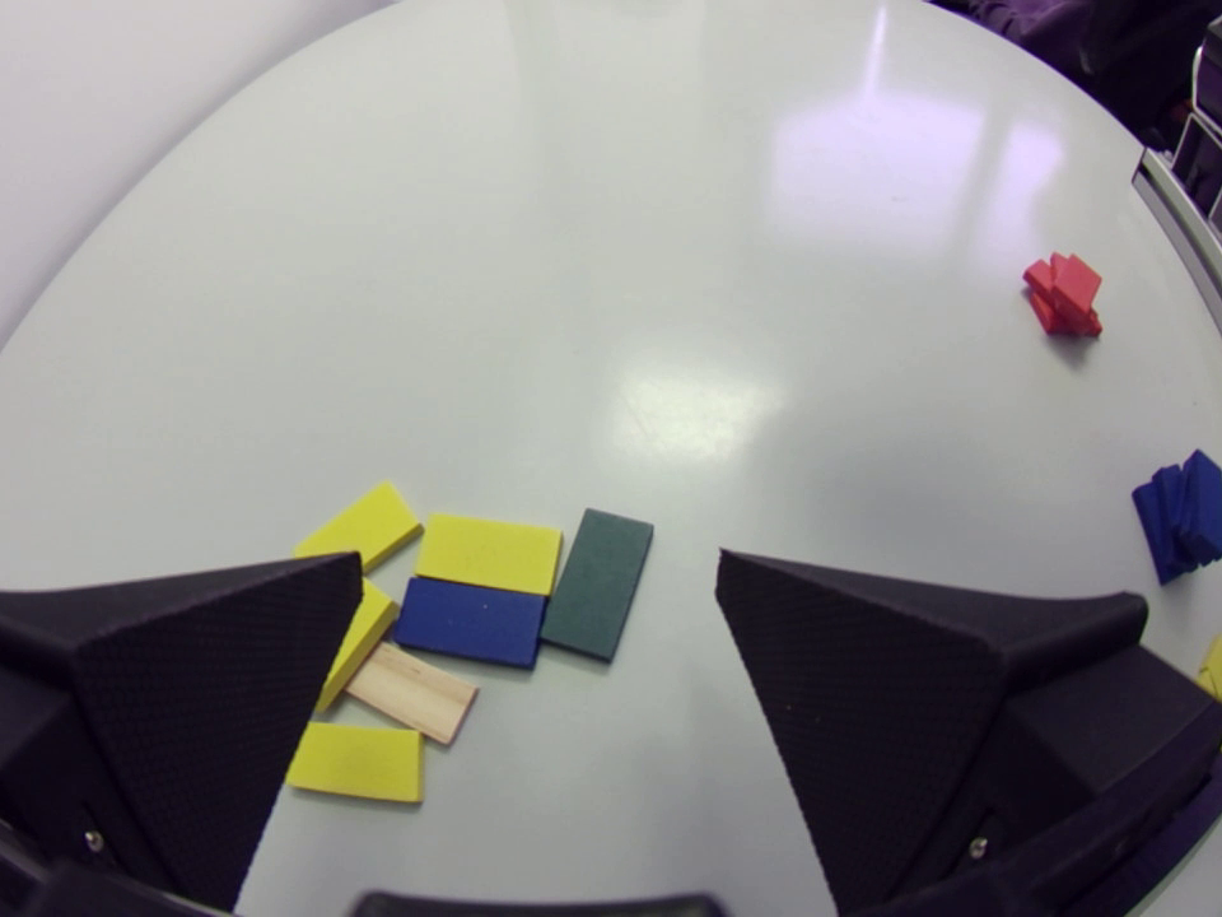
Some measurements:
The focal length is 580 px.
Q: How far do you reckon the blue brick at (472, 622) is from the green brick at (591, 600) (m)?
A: 0.034 m.
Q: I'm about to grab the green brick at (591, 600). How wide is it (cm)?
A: 2.1 cm.
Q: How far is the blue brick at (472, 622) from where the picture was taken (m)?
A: 0.156 m.
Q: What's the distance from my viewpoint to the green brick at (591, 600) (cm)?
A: 15.5 cm.
